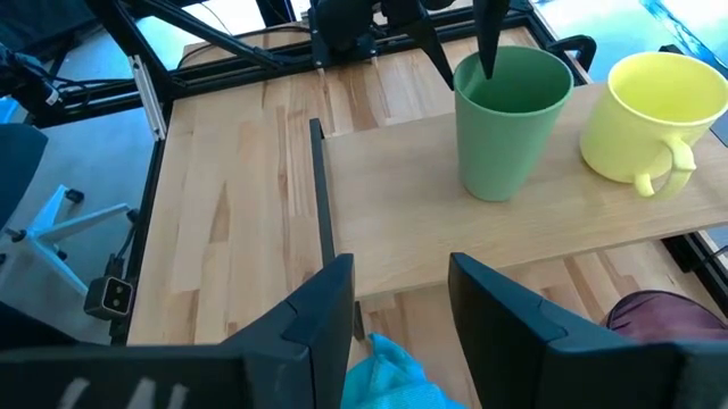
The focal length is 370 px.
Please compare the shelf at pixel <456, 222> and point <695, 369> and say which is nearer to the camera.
point <695, 369>
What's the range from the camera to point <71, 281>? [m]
1.392 m
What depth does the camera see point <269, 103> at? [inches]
28.0 in
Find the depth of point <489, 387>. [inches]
3.1 in
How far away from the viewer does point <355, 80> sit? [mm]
716 mm
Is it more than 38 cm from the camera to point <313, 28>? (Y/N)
Y
